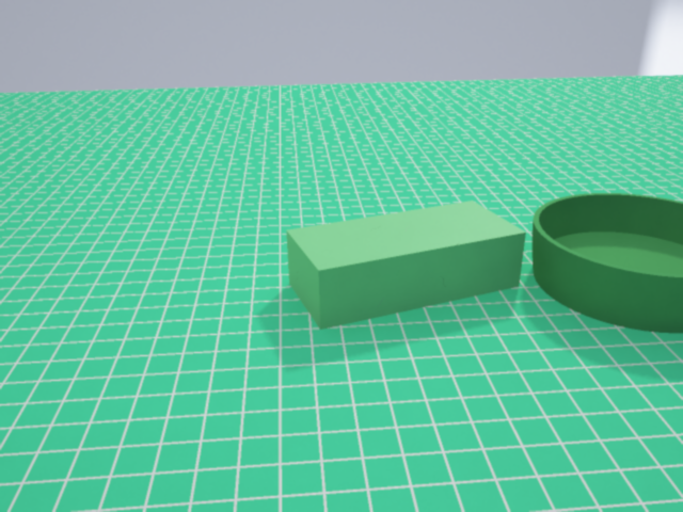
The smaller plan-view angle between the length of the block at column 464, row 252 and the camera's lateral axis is 21°.
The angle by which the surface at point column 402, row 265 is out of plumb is 0°.
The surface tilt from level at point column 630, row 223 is 83°.
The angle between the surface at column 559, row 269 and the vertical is 6°.
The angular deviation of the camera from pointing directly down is 64°.
